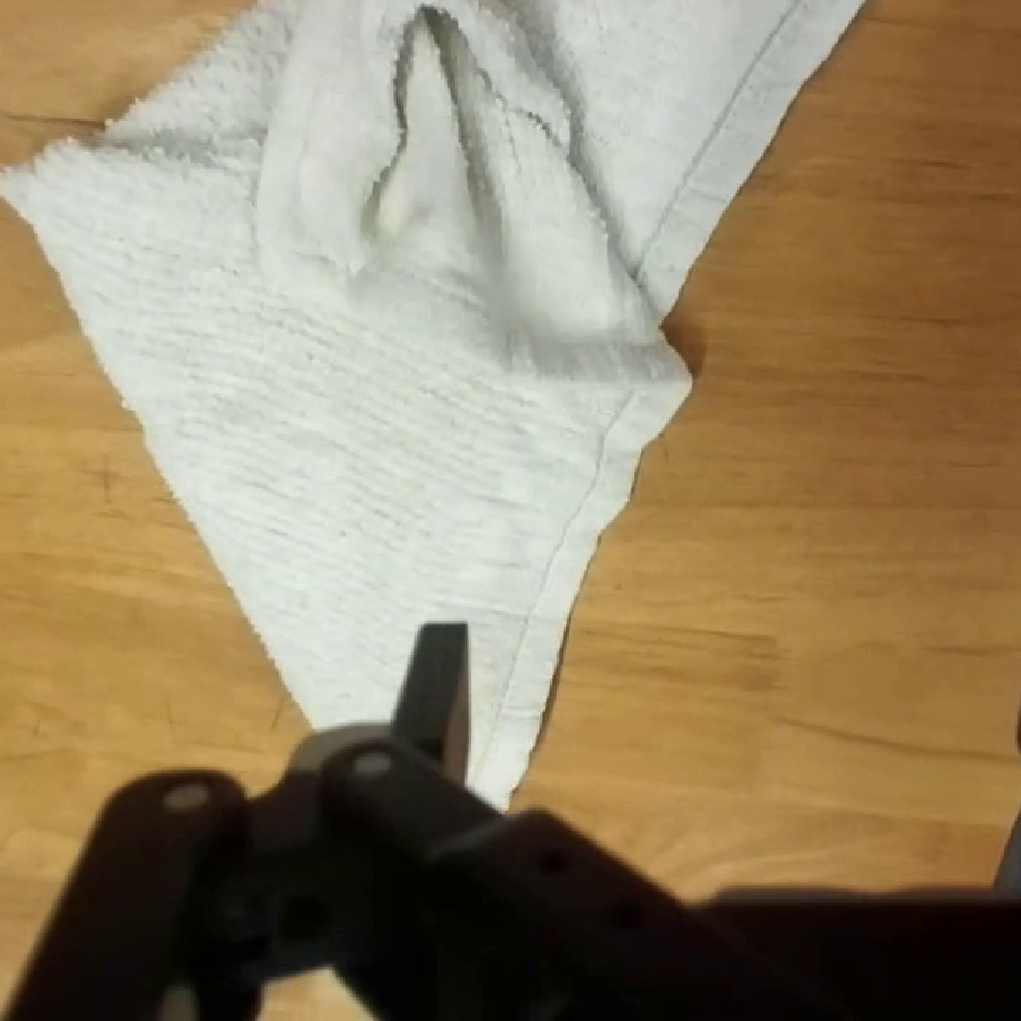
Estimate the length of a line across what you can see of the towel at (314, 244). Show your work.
Real span: about 17.2 cm
Endpoints: (73, 139), (680, 404)
Span in pixels = sqrt((680 - 73)^2 + (404 - 139)^2) = 662 px
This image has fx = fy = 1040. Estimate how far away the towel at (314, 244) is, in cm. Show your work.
Distance = focal length * real span / span in pixels = 1040 * 17.2 / 662 = 27.0 cm
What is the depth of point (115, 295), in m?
0.28
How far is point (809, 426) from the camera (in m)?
0.31
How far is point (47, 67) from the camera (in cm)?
28.2
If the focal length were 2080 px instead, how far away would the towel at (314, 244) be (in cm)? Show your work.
Distance = focal length * real span / span in pixels = 2080 * 17.2 / 662 = 54.0 cm
